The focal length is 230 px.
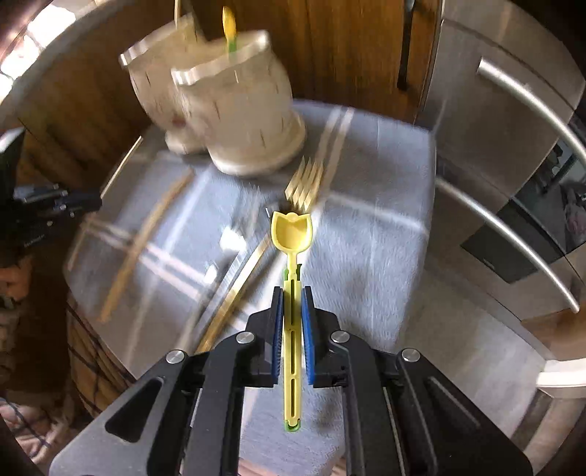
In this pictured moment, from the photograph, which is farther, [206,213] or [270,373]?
[206,213]

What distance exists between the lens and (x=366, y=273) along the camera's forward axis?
0.16 metres

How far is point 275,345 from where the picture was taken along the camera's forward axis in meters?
0.08

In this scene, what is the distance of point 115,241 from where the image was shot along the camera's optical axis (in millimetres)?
217

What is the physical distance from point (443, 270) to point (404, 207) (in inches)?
21.59

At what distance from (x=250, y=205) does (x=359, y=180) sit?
102mm

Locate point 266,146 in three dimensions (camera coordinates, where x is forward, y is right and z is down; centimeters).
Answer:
(17.9, -2.0, -7.9)

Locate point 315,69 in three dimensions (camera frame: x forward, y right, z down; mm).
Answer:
(298, 42, -289)

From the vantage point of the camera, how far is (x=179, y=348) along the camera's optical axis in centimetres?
15.8

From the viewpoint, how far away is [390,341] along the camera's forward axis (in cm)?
13.9

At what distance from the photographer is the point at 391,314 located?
0.477 feet

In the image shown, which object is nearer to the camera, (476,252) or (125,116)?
(125,116)

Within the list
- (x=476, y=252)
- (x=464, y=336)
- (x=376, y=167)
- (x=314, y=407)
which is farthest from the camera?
(x=464, y=336)

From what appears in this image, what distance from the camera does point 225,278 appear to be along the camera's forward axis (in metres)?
0.18

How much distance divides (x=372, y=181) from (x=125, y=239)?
0.28 metres

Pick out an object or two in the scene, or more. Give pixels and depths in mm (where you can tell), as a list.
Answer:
- yellow utensil [229, 26]
- yellow tulip-shaped spoon [292, 230]: 134 mm

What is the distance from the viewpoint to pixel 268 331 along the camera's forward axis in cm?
8.7

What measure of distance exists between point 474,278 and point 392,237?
521mm
